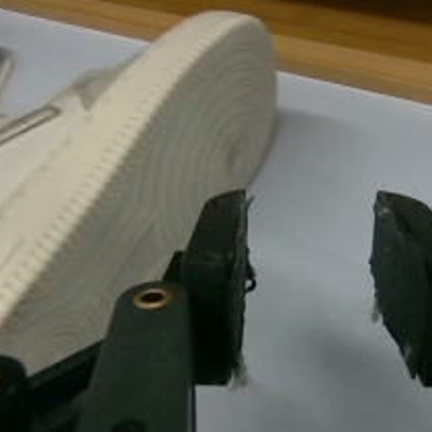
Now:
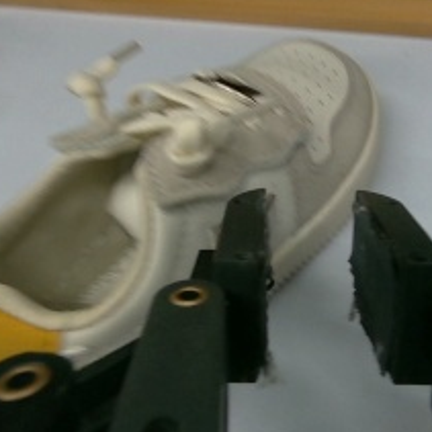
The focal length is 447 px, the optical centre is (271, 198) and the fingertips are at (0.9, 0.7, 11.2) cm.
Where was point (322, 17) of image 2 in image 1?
[361, 76]
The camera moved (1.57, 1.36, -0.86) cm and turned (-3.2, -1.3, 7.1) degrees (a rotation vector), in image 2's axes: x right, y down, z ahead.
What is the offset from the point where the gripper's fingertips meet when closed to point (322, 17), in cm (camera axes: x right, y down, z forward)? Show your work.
Match in image 1: (361, 76)
Lens distortion: small
Corrected for the turn = (361, 76) rotated by (3.2, 1.3, -7.1) degrees = (356, 37)
Parallax in x = 356 - 322 = 34 px
Pixels from centre = 356 - 271 = 85 px
Depth = (focal length * move right - pixels from centre * move ahead) / parallax = (447 * 1.57 - 85 * (-0.86)) / 34 = (701.79 - (-73.1)) / 34 = 774.89 / 34 = 22.8 cm
Right of the camera = (x - centre x) * depth / focal length = (322 - 271) * 22.8 / 447 = 2.6 cm
Down from the camera = (y - centre y) * depth / focal length = (17 - 198) * 22.8 / 447 = -9.2 cm
Offset = (right, down, depth) - fingertips = (2.6, -9.2, 22.8) - (0.9, 0.7, 11.2) = (1.7, -9.9, 11.6) cm
Between the fingers? no
